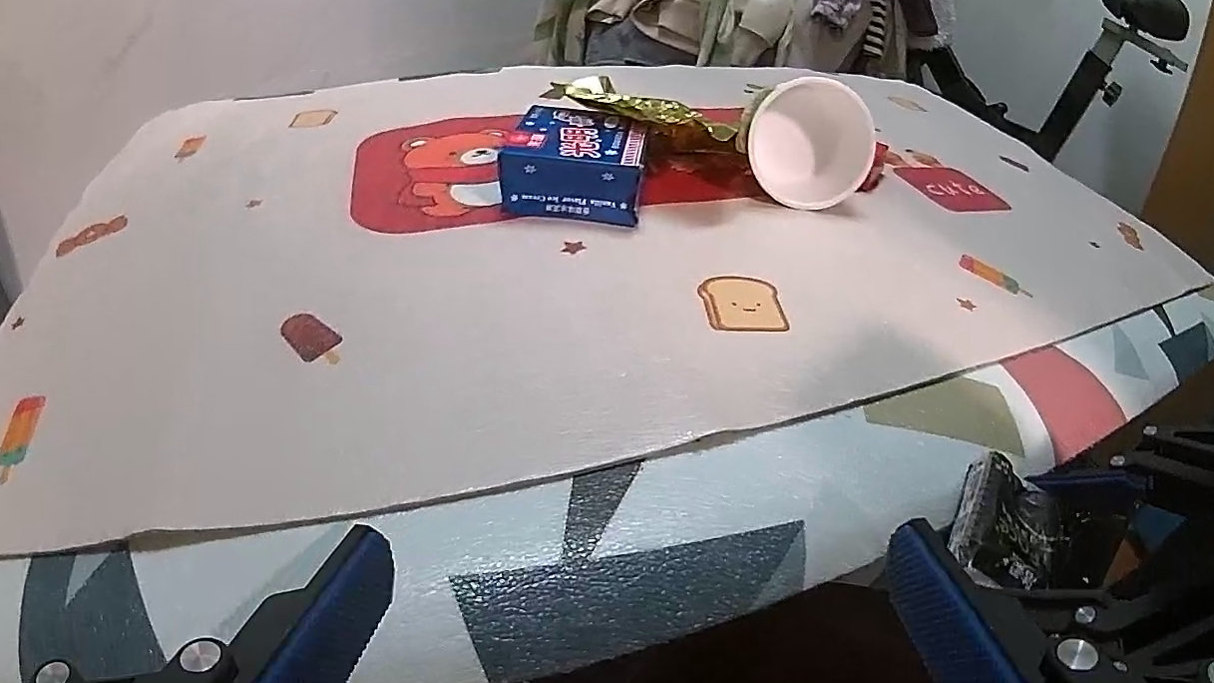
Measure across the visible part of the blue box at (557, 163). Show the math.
True size: about 8.1 cm
Endpoints: (497, 158), (644, 172)
Size in pixels = sqrt((644 - 497)^2 + (172 - 158)^2) = 148 px
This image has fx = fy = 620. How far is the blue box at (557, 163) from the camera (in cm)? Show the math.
Depth = focal length * true size / size in pixels = 620 * 8.1 / 148 = 33.9 cm
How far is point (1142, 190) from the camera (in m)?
1.058
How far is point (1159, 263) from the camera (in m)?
0.418
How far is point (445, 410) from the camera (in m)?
0.226
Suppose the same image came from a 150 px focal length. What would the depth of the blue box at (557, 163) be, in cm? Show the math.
Depth = focal length * true size / size in pixels = 150 * 8.1 / 148 = 8.2 cm
